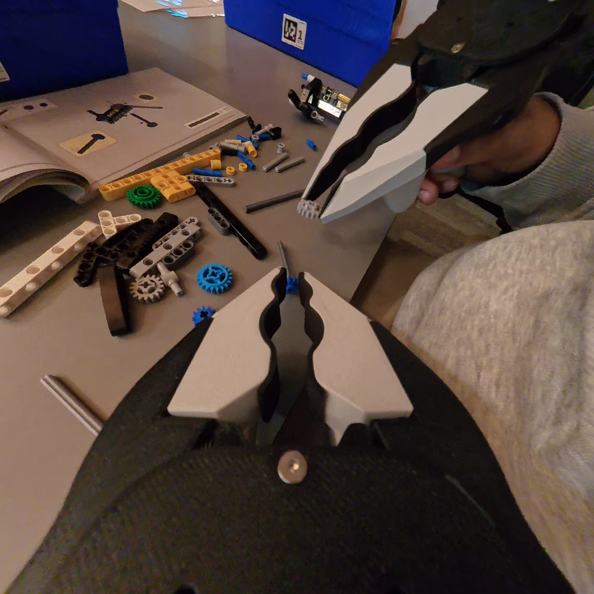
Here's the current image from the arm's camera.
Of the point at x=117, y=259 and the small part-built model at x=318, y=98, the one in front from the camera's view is the point at x=117, y=259.
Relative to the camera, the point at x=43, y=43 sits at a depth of 8 inches.
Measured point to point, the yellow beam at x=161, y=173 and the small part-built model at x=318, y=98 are 9 inches apart.
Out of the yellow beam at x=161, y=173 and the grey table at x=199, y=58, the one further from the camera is the grey table.
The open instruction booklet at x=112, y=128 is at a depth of 8 inches.
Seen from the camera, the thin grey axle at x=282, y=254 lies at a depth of 7 inches.
